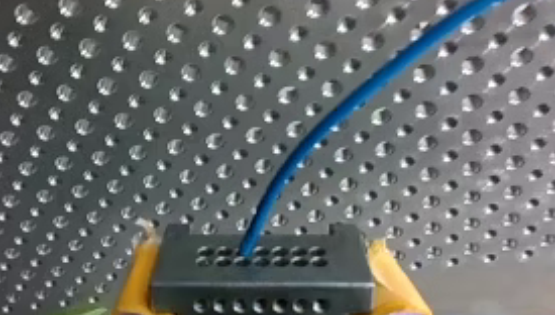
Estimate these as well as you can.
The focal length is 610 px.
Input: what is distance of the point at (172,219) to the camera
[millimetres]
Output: 332
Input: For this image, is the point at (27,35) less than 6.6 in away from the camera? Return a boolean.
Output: false
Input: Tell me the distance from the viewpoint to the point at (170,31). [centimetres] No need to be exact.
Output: 26
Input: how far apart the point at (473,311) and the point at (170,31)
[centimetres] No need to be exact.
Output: 26
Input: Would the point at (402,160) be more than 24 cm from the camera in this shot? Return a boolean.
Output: true
